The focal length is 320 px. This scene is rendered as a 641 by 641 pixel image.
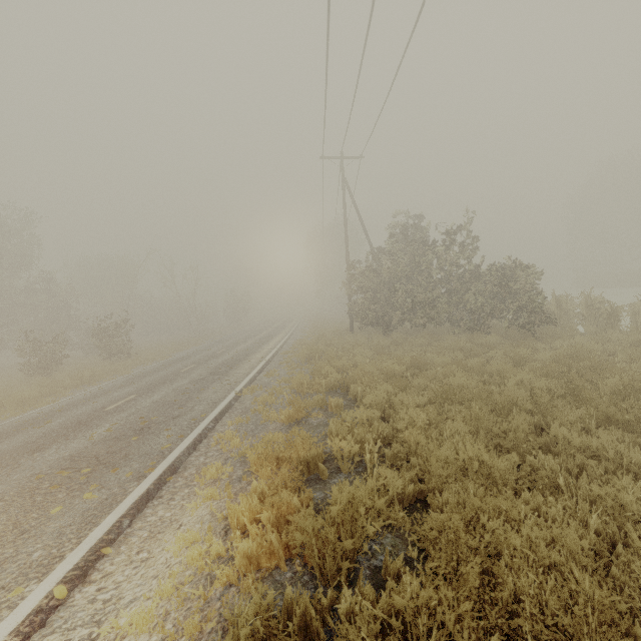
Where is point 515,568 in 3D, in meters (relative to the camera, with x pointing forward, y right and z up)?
(2.87, 1.74, -2.22)

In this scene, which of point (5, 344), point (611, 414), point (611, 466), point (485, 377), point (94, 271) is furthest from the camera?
point (94, 271)

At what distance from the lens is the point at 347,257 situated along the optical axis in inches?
855

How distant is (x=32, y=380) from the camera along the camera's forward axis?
1764 cm

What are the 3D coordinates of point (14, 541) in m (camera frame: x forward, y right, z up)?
(4.01, -3.83, -2.76)

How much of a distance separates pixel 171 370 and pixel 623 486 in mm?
15736

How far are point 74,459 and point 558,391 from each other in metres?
9.81

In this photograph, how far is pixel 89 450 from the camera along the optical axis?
6.59 m

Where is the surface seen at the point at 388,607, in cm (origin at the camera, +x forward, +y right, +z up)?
(245, 52, -219)

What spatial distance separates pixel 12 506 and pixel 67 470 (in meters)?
1.01

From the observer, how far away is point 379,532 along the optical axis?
137 inches

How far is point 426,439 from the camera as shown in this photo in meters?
5.44

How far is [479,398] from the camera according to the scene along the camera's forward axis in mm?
7320

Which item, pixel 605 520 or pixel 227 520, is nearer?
pixel 605 520

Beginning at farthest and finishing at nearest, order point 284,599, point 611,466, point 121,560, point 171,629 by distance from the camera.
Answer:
1. point 611,466
2. point 121,560
3. point 171,629
4. point 284,599

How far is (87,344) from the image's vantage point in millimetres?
28094

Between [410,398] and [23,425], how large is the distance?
10782 millimetres

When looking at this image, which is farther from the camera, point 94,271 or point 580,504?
point 94,271

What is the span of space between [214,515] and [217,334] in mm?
34619

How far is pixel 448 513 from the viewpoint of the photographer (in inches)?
135

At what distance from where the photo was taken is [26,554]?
3.78m

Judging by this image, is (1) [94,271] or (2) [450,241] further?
(1) [94,271]
